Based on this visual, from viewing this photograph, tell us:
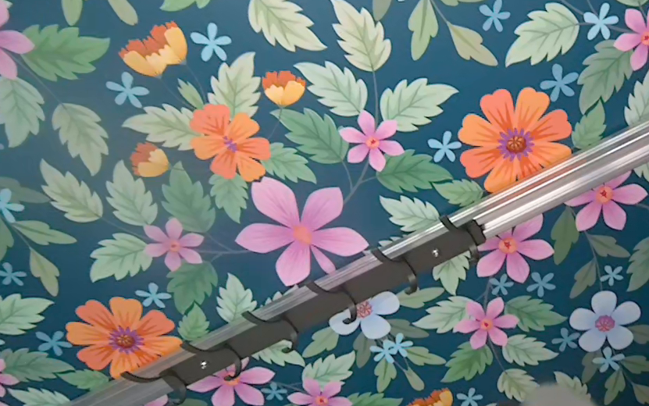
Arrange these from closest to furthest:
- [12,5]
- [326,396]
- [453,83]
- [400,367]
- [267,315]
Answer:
[453,83], [12,5], [267,315], [400,367], [326,396]

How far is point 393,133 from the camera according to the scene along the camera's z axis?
0.54m

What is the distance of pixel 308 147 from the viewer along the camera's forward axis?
1.881ft

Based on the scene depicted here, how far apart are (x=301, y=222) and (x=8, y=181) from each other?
10.95 inches

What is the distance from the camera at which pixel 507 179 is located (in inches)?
21.27

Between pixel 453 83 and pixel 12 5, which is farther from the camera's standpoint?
pixel 12 5

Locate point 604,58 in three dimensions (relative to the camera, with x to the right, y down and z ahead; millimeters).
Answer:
(262, -128, 448)

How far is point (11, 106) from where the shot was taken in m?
0.62

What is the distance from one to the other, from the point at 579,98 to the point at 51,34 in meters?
0.49

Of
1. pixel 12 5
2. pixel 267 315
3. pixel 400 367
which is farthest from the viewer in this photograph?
pixel 400 367

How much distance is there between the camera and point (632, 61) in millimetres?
441

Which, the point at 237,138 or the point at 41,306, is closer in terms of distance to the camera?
the point at 237,138

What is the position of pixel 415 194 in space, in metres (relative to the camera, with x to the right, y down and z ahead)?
(0.098, -0.008, 0.574)

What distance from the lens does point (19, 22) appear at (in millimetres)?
570

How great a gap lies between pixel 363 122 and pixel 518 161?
0.540ft

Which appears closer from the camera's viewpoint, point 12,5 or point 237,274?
point 12,5

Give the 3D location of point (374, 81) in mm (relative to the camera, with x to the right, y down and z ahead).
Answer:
(48, -110, 519)

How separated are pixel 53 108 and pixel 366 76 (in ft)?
0.96

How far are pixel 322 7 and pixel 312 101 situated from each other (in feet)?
0.29

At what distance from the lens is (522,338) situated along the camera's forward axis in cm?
64.3

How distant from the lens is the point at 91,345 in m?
0.77

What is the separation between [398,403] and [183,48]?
48.0 cm

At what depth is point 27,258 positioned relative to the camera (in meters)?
0.71
